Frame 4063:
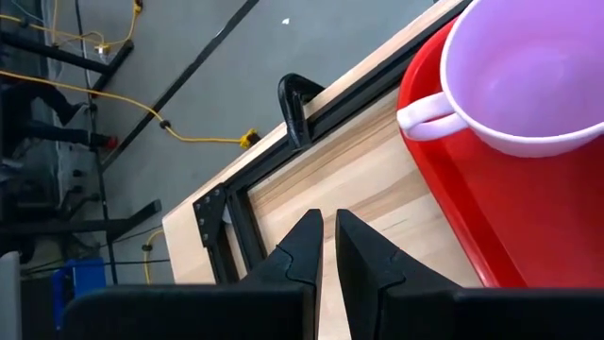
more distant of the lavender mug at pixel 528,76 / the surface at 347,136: The surface at 347,136.
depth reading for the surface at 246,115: 1.63 meters.
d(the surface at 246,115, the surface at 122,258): 1.59 meters.
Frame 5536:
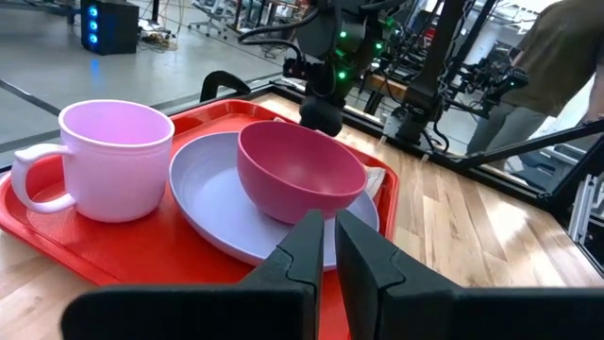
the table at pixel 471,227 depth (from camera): 0.52 meters.
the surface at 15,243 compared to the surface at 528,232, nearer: The surface at 15,243.
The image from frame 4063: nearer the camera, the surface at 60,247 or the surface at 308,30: The surface at 308,30.
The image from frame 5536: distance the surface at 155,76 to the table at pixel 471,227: 3.13 meters.
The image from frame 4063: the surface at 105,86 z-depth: 2.80 meters.
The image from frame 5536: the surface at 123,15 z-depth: 2.98 meters.
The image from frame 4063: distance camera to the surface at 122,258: 2.31 meters.
